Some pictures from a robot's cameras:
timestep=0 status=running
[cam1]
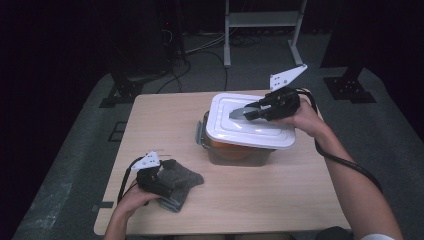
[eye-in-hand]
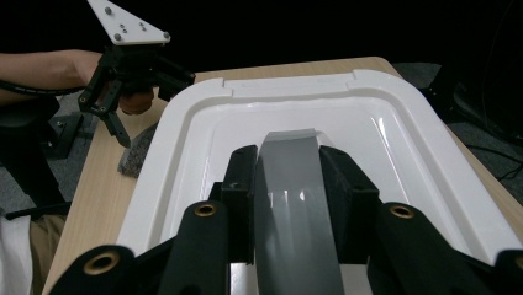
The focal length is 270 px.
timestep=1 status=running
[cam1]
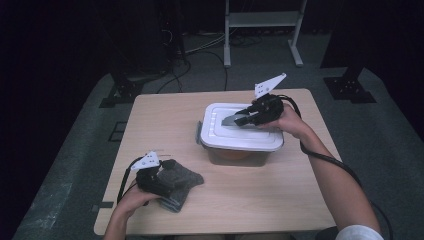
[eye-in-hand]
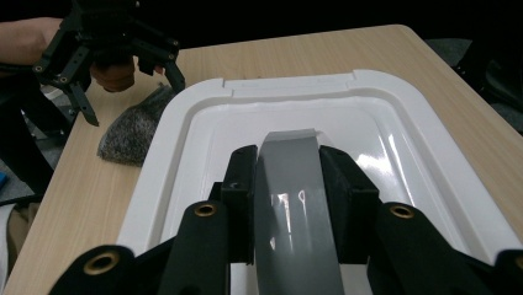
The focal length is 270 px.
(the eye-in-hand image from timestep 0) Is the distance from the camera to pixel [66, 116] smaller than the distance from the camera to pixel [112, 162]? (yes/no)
no
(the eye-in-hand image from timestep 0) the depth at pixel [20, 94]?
approximately 392 millimetres
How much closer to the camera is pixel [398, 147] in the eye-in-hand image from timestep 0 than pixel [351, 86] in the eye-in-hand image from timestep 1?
27 millimetres
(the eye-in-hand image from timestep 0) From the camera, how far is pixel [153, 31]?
approximately 309 millimetres
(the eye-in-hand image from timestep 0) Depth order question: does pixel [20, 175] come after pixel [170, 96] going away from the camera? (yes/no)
yes
